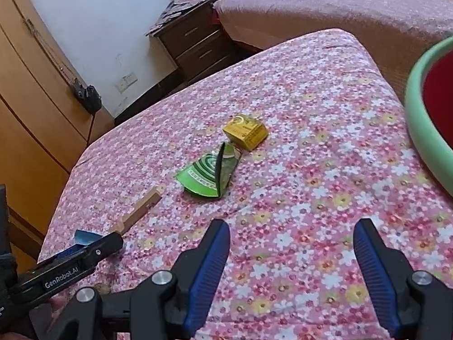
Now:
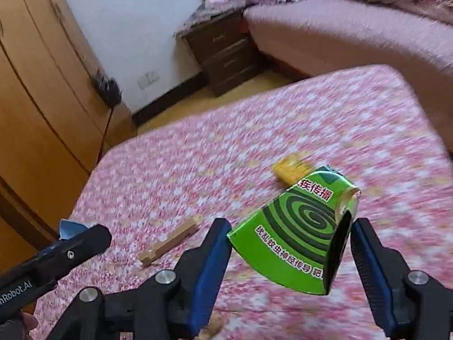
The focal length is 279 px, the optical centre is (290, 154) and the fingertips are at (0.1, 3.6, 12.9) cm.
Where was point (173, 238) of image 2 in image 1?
[138, 209]
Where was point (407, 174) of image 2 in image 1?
[352, 117]
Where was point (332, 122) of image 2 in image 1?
[283, 83]
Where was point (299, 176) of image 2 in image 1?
[247, 133]
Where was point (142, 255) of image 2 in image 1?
[113, 230]
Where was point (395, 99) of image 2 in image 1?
[343, 55]
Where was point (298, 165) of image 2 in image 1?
[246, 122]
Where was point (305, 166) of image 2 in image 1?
[253, 122]
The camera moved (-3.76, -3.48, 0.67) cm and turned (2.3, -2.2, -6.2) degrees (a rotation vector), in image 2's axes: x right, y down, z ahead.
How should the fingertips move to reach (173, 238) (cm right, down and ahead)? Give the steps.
Match in image 1: (138, 209)
Lens distortion: too large to triangulate
Estimated depth ≈ 25.7 cm
Right of the camera ≈ -11.9 cm
Down from the camera ≈ 8.6 cm
From the fingertips = (right, down, depth) - fingertips = (-11.9, 8.6, 25.7) - (0.1, 3.6, 12.9) = (-12.0, 5.0, 12.8) cm
Between the fingers? no
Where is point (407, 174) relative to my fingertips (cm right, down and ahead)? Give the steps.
Match in image 1: (352, 117)
Lens distortion: too large to triangulate
Estimated depth ≈ 23.6 cm
Right of the camera ≈ 10.6 cm
Down from the camera ≈ 1.9 cm
From the fingertips = (right, down, depth) - fingertips = (10.6, 1.9, 23.6) - (0.1, 3.6, 12.9) = (10.5, -1.7, 10.7) cm
Between the fingers? no
